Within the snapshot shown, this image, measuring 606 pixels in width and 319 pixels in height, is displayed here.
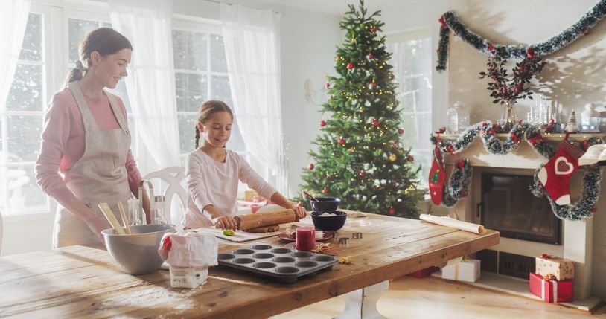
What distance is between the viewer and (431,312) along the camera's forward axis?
320 centimetres

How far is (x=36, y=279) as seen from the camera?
1.25 m

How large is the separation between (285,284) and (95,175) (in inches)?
40.7

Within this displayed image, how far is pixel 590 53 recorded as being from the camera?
135 inches

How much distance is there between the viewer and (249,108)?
14.5 feet

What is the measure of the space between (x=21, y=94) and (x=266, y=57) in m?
1.99

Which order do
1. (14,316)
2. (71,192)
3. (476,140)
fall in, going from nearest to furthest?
(14,316) → (71,192) → (476,140)

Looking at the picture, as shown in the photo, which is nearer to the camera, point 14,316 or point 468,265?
point 14,316

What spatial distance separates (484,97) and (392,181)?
3.27 ft

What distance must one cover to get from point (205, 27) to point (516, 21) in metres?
2.50

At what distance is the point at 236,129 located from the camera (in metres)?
4.55

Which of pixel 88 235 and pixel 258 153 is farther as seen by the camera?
pixel 258 153

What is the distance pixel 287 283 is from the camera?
1.19 meters

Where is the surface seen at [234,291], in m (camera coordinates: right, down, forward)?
(-0.15, 0.30, 1.13)

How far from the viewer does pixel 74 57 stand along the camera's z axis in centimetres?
362

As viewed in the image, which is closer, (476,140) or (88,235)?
(88,235)

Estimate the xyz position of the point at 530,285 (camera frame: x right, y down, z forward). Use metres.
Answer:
(1.61, 0.89, 3.55)

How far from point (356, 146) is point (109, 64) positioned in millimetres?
2371

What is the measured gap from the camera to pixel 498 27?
12.8ft

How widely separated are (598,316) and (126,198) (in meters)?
2.94

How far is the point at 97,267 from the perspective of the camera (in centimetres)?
136

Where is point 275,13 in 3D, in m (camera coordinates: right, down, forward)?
(-0.25, -1.34, 4.58)

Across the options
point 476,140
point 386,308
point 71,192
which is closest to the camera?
point 71,192
